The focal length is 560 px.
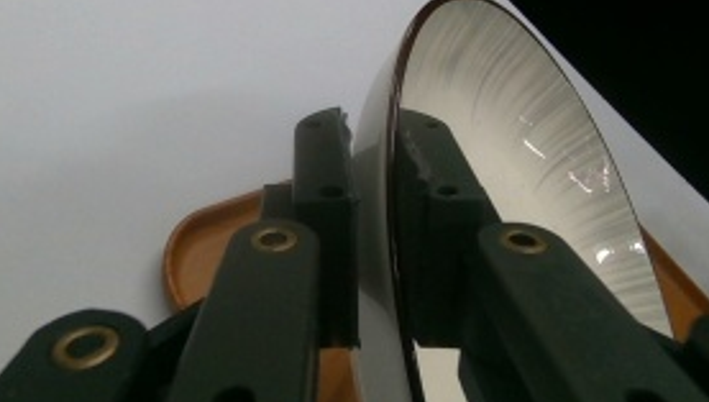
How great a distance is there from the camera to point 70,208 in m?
0.230

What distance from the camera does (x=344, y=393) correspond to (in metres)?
0.247

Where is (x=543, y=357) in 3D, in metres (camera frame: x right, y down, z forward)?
(0.020, 0.016, 0.059)

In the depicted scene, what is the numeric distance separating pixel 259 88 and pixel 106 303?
0.169 m

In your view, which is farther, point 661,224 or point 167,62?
point 661,224

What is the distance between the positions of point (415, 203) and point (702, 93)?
116.5 cm

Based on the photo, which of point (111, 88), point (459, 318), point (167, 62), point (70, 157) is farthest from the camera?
point (167, 62)

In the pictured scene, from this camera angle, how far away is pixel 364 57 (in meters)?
0.422

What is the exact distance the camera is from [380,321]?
0.296 ft

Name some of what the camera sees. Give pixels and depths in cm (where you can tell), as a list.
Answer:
- plate [502, 134]
- tray [211, 241]: 25.4 cm

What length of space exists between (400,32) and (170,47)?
0.222 meters

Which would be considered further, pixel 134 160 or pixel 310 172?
pixel 134 160

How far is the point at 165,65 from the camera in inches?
12.08

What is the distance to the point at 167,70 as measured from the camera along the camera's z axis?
1.006ft

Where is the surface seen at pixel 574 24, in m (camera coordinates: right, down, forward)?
(0.465, -0.375, 1.175)

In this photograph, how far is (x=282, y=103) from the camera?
342mm

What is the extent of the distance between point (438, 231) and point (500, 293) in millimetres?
17

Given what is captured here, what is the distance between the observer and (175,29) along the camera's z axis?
33.0 cm
